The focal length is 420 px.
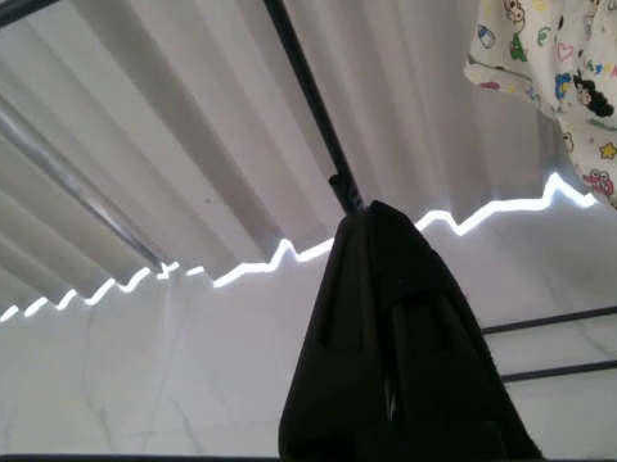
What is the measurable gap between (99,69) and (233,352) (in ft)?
3.045

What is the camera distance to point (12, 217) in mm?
1567

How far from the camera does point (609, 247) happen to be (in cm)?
115.9

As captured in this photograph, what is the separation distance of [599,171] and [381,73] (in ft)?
1.907

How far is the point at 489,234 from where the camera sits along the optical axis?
132.9 cm

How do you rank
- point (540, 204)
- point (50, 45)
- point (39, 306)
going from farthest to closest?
1. point (39, 306)
2. point (540, 204)
3. point (50, 45)

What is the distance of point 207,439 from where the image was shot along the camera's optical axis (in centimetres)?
127.6

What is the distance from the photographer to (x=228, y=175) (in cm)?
135.9

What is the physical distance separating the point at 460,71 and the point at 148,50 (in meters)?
0.757

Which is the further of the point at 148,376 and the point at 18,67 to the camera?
the point at 148,376

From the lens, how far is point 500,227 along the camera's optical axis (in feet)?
4.347

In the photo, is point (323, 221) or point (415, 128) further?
point (323, 221)

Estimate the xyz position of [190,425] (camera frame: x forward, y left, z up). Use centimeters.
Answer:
(132.2, 36.9, -60.9)

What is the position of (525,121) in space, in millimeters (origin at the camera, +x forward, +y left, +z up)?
(1070, -566, 288)

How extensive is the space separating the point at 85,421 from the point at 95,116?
3.410 ft

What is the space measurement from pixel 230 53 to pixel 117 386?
47.58 inches

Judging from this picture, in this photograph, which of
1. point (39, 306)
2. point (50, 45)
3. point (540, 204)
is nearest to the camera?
point (50, 45)

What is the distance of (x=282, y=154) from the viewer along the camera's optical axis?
1.244 m

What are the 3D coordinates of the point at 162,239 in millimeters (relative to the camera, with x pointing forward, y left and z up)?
(1596, 547, -32)

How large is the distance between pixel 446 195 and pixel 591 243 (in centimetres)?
44.1

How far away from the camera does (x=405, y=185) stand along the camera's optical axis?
1.315m

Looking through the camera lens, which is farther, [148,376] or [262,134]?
[148,376]

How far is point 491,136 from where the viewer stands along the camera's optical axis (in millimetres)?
1125
